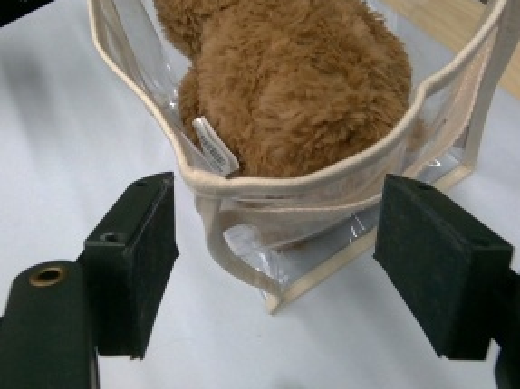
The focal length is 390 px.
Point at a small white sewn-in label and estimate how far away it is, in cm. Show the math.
Location: (221, 158)
Edges: (193, 123), (230, 172)
Size in the image = sqrt((230 - 193)**2 + (172 - 123)**2) = 61 px
Physical size ~ 3.4 cm
Distance from the camera = focal length * physical size / size in the image = 390 * 3.4 / 61 = 21.7 cm
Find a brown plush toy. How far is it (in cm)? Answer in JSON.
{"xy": [296, 82], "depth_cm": 17.7}
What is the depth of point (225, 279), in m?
0.318
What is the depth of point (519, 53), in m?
0.390
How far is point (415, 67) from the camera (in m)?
0.381
